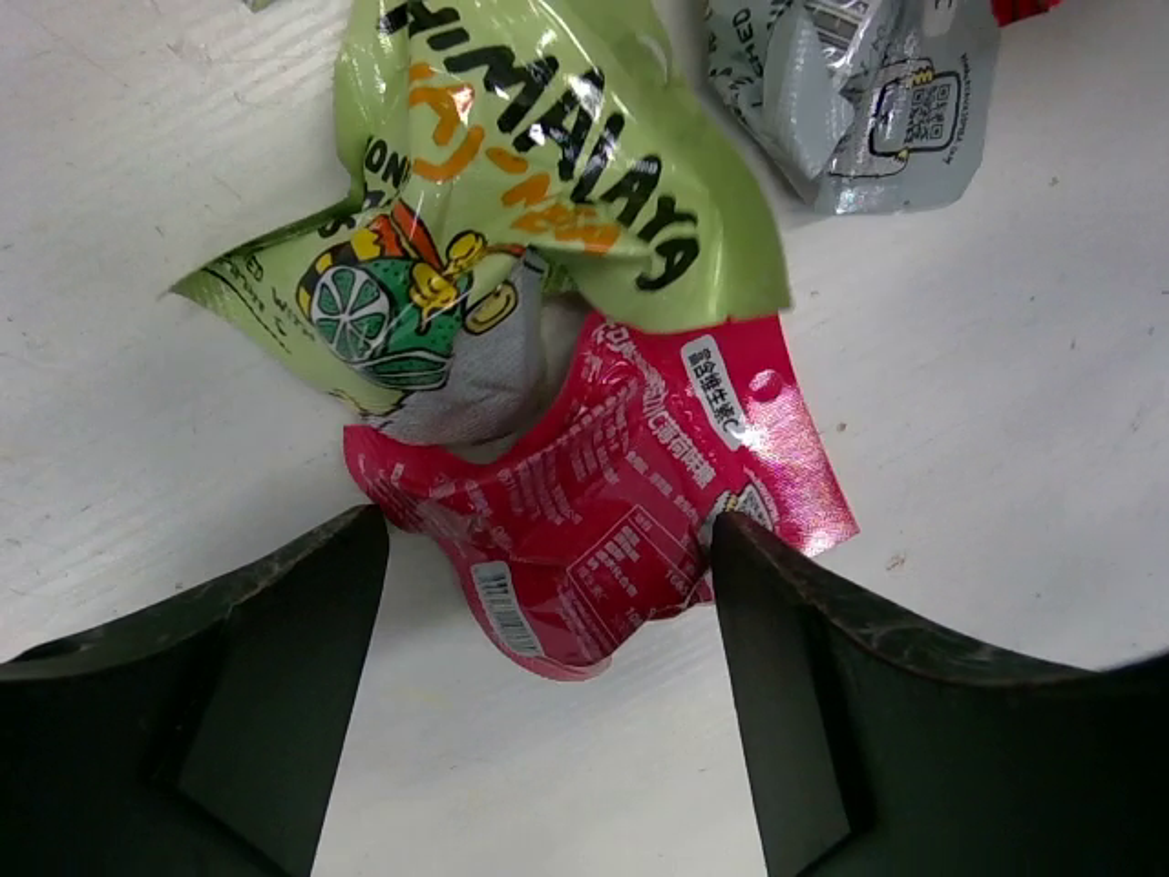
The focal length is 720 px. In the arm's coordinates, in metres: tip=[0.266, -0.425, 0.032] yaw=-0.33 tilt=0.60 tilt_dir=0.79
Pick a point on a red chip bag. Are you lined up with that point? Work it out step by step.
Red chip bag: pixel (574, 538)
Where the gripper would land, going straight down: (544, 526)
Gap right in the picture ≈ 0.003 m
Gap up in the picture ≈ 0.004 m
Picture right, in the arm's axes = (cos(yaw), sin(yaw)) = (cos(-0.33), sin(-0.33)) = (0.946, -0.324)
Picture up, in the arm's axes = (-sin(yaw), cos(yaw)) = (0.324, 0.946)
Move = gap right × picture right + gap up × picture up = 0.003 × (0.946, -0.324) + 0.004 × (0.324, 0.946) = (0.004, 0.003) m
New position = tip + move = (0.266, -0.425) + (0.004, 0.003) = (0.270, -0.422) m
Distance to move = √(0.004² + 0.003²) = 0.005 m
Lined up (within 0.02 m)? 0.005 < 0.02, so yes
